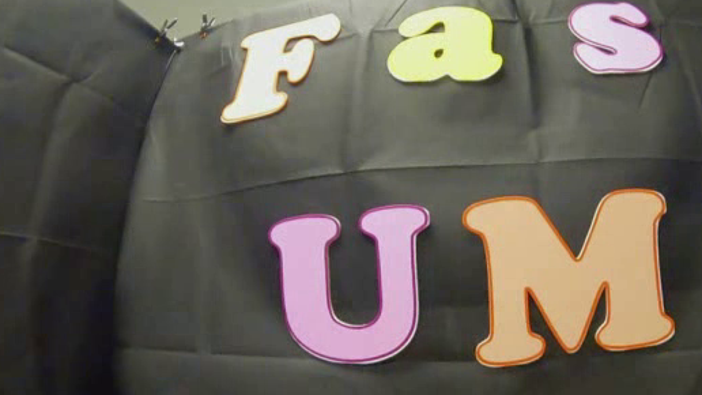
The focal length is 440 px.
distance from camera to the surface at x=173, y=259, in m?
0.89 m
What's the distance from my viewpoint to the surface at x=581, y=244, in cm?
60 cm
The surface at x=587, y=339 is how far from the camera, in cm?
55 cm
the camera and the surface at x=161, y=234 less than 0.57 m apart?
no
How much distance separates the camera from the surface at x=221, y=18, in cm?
124 cm
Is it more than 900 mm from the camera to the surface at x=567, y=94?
no
